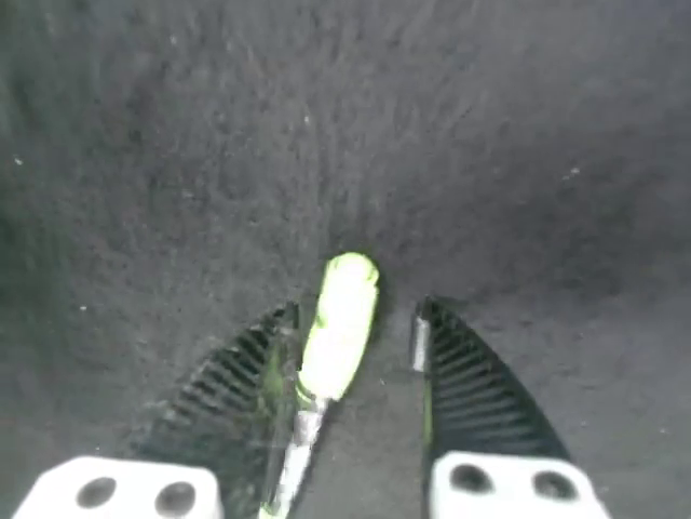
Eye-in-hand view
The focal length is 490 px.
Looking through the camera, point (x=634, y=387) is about 138 millimetres away.
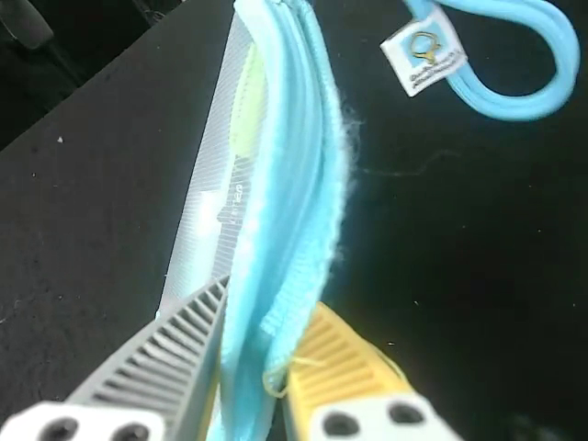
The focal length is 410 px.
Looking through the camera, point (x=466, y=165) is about 282 millimetres away.
